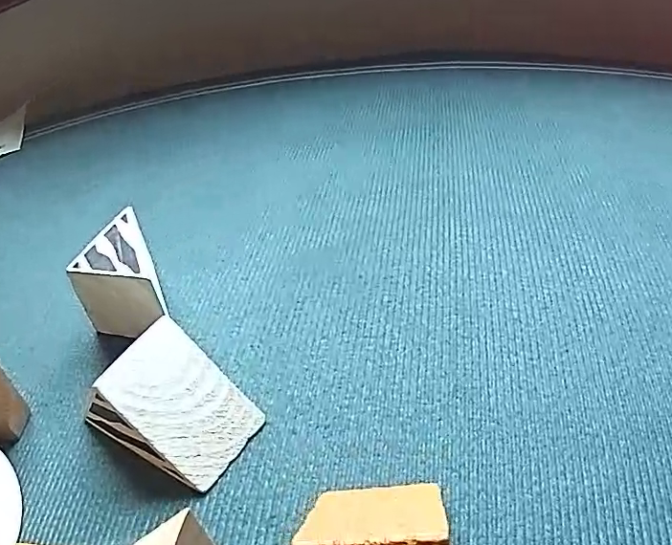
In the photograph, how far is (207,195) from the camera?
28.7 cm

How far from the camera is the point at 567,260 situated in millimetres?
205

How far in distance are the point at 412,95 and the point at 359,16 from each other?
0.438 ft

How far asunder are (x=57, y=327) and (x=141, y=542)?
12.2 centimetres

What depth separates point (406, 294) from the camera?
0.199 m

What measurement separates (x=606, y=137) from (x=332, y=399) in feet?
0.728

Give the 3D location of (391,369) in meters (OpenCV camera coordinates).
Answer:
(0.016, 0.029, 0.172)

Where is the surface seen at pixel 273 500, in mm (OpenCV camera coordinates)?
(-17, 57, 141)

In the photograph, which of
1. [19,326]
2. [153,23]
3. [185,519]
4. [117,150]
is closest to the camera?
[185,519]

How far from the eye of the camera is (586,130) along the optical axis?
0.984 ft

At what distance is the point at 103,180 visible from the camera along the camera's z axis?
1.093 ft

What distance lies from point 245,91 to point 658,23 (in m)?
0.329

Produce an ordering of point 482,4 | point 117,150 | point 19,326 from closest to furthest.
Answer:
point 19,326
point 117,150
point 482,4

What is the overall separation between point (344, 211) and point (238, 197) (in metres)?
0.057

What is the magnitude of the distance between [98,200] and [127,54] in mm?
238

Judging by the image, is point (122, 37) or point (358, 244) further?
point (122, 37)

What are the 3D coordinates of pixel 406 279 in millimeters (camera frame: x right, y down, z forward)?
(25, 2, 207)

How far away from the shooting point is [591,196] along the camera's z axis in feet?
0.791

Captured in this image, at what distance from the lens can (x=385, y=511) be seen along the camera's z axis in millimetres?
113

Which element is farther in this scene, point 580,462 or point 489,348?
point 489,348

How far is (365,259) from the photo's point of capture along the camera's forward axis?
220 mm

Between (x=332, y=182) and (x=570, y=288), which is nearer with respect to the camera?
(x=570, y=288)

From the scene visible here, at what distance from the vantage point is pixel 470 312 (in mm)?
188
